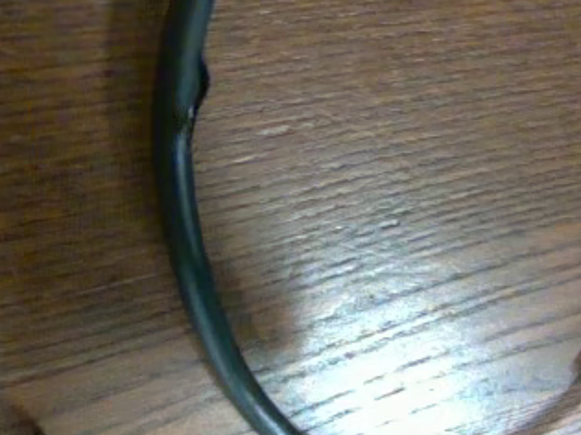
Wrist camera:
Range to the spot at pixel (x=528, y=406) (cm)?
13.8
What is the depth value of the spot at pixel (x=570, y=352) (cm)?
13.9
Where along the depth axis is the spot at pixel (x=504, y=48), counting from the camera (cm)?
11.0
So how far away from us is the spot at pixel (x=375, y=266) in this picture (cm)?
11.0
